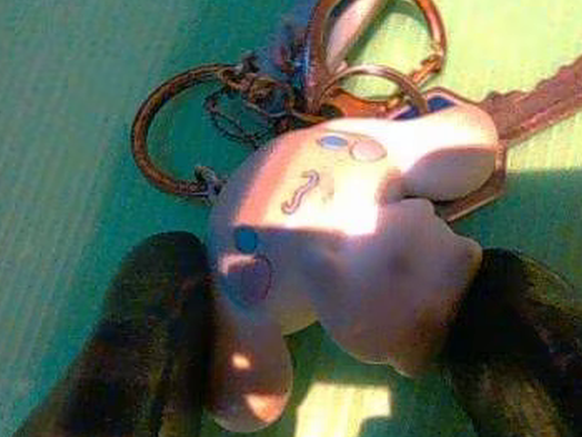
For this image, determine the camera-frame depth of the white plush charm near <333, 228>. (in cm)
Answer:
8.8cm
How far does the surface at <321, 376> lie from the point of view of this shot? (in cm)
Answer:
10.1cm
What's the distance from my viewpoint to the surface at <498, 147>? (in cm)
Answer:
10.1cm
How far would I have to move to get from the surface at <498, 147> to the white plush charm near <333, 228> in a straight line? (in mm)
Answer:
31mm
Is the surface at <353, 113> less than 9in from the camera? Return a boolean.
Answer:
true
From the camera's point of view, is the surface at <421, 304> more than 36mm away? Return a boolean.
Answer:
true
